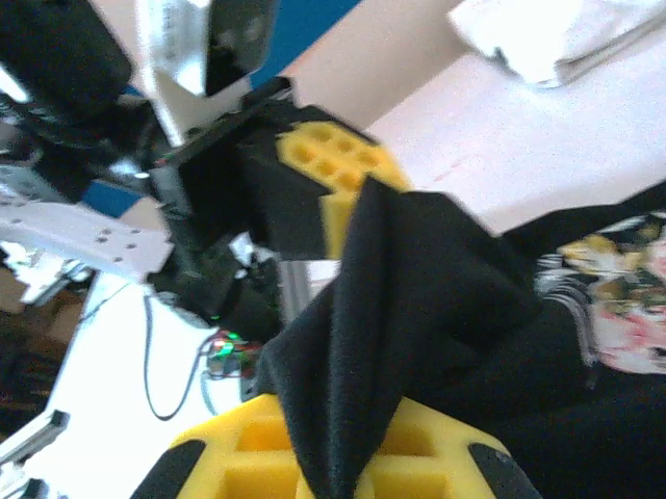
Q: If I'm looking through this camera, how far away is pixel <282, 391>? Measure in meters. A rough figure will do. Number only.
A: 0.08
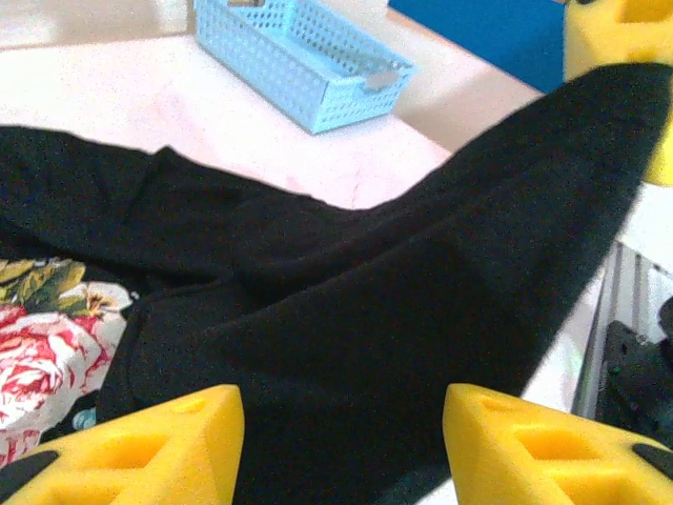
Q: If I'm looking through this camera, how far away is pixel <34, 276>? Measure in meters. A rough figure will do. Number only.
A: 0.26
